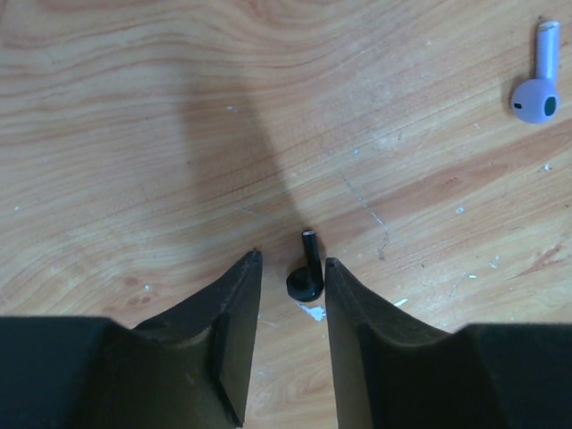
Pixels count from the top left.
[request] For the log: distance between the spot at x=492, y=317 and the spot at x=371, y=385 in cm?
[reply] 15.8
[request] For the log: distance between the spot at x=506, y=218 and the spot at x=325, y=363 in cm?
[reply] 11.5
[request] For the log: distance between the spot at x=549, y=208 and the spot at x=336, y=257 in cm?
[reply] 10.1
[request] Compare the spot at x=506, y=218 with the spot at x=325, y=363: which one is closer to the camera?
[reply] spot at x=506, y=218
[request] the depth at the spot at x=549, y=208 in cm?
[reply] 15.7
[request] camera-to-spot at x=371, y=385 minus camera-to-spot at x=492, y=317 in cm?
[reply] -12.5
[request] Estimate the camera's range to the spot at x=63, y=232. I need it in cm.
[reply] 13.5
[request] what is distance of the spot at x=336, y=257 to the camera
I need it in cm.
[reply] 14.8
